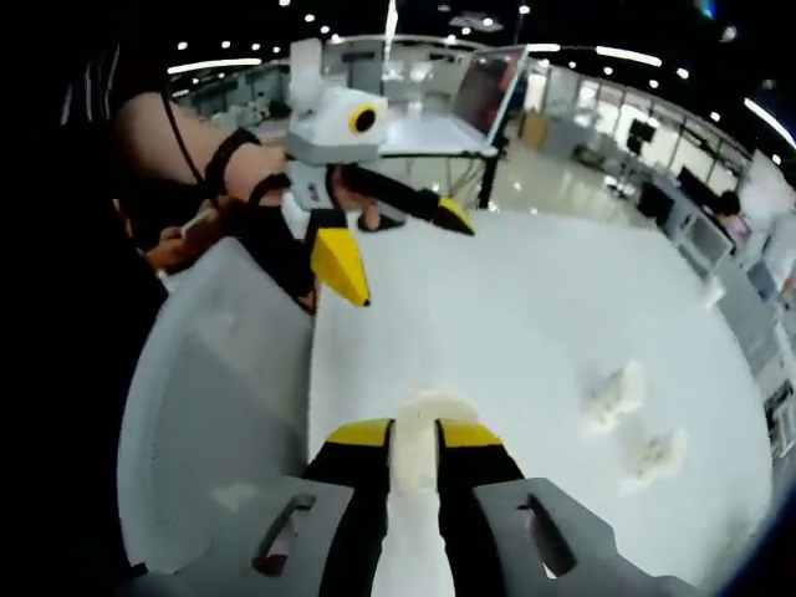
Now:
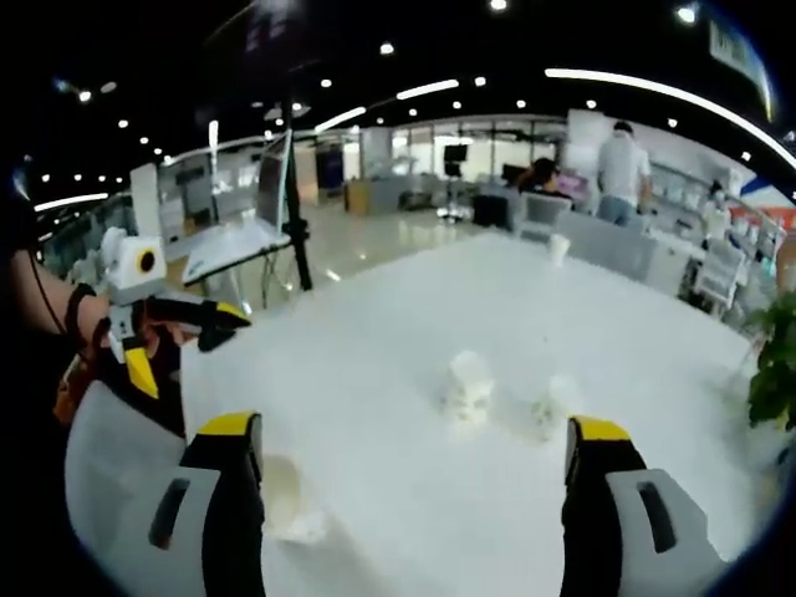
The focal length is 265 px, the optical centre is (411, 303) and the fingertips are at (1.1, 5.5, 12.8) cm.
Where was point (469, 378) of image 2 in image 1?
[633, 393]
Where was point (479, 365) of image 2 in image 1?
[642, 382]
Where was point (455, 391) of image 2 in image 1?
[614, 395]
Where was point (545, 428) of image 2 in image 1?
[648, 466]
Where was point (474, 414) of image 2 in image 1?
[609, 423]
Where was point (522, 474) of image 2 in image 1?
[609, 498]
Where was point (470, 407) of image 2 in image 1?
[613, 415]
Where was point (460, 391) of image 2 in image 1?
[618, 397]
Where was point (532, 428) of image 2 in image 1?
[635, 461]
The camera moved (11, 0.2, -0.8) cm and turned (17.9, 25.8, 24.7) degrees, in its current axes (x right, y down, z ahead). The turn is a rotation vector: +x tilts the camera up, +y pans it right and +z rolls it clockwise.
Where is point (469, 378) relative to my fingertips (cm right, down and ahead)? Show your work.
Same point in image 1: (633, 393)
Lens distortion: too large to triangulate
Depth by eye ~ 27.1 cm
Right of the camera ~ 6.2 cm
Down from the camera ~ 8.1 cm
Offset = (right, down, depth) - fingertips = (6.2, 8.1, 27.1) - (1.1, 5.5, 12.8) = (5.1, 2.6, 14.3) cm
Between the fingers? no
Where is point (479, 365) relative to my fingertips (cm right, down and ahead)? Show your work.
Same point in image 1: (642, 382)
Lens distortion: too large to triangulate
Depth by eye ~ 28.6 cm
Right of the camera ~ 7.7 cm
Down from the camera ~ 7.1 cm
Offset = (right, down, depth) - fingertips = (7.7, 7.1, 28.6) - (1.1, 5.5, 12.8) = (6.6, 1.6, 15.8) cm
Between the fingers? no
